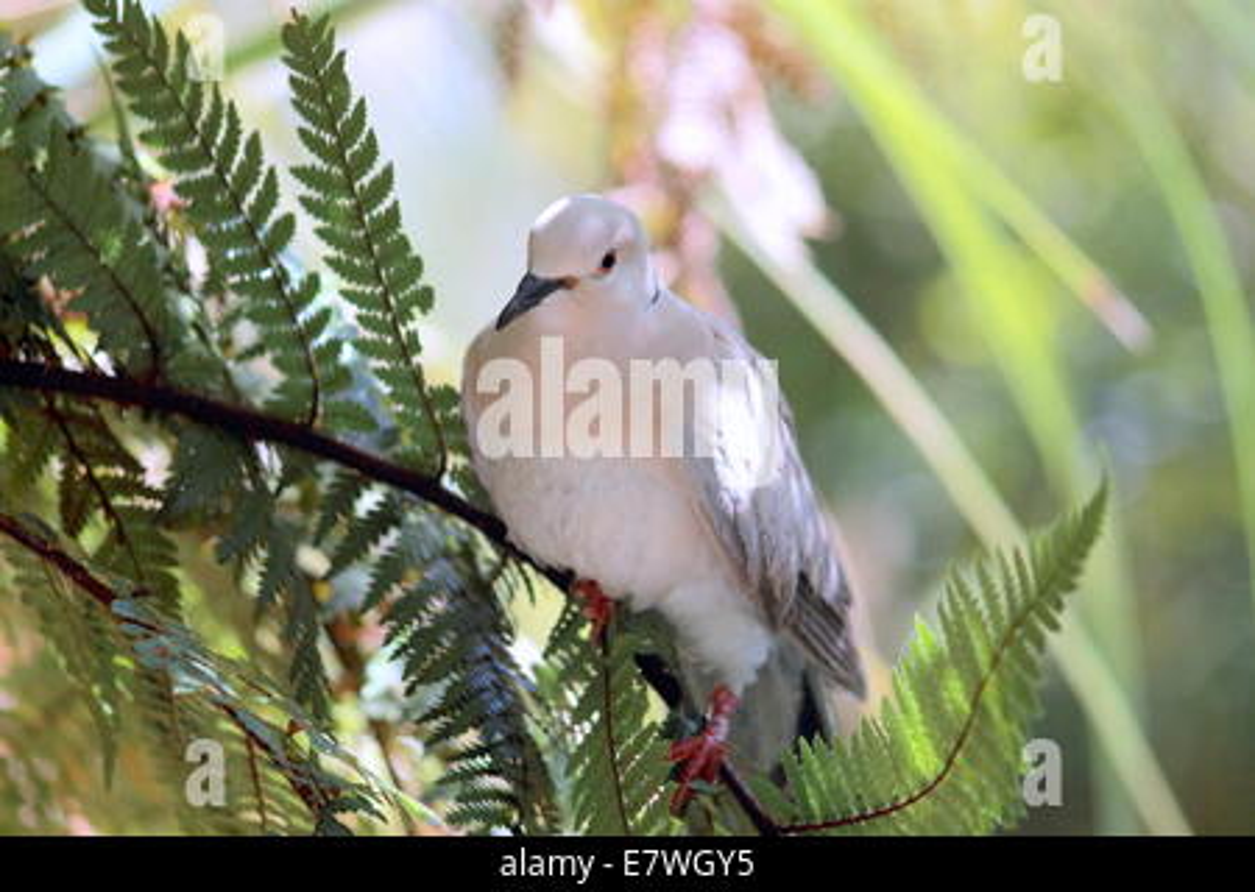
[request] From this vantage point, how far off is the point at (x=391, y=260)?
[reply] 0.780 meters
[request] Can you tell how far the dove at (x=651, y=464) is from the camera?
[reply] 0.859 meters
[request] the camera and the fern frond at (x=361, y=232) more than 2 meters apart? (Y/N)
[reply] N
